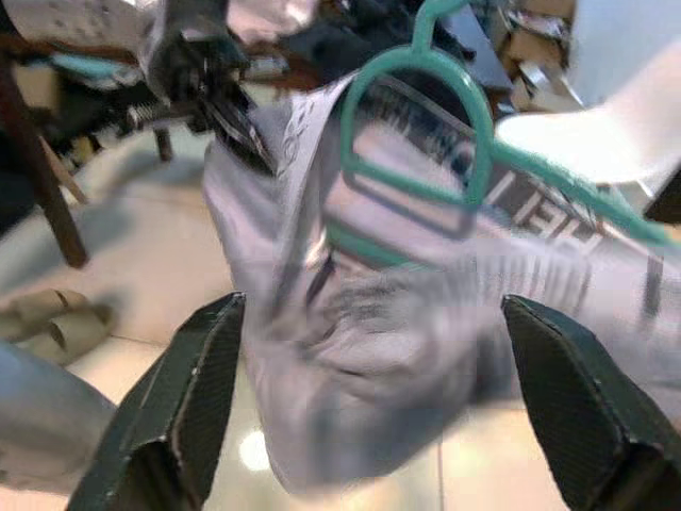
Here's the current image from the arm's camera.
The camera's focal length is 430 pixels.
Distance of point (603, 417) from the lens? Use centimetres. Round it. 7 centimetres
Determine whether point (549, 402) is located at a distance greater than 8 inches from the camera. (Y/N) N
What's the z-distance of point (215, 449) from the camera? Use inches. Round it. 3 inches
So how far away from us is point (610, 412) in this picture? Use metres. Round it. 0.07 metres
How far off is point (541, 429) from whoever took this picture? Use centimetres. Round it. 9 centimetres
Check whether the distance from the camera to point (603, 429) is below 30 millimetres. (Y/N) N
